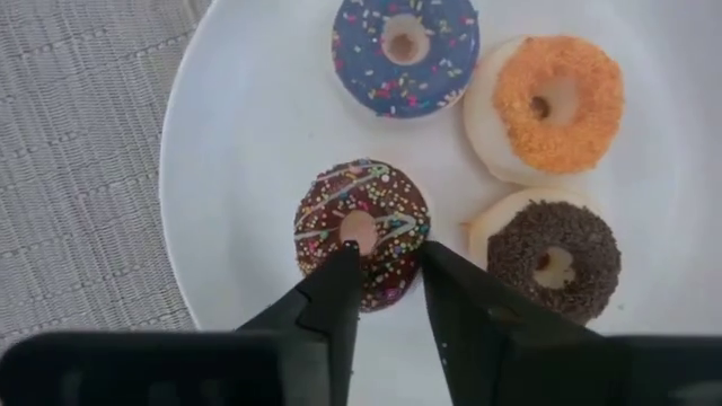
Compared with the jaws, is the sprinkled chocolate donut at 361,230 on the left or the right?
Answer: left
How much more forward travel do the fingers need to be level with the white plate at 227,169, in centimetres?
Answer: 2.9cm
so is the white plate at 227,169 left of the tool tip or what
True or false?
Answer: true
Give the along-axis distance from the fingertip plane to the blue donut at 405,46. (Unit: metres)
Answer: 0.029m
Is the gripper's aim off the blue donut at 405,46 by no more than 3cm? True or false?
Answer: false
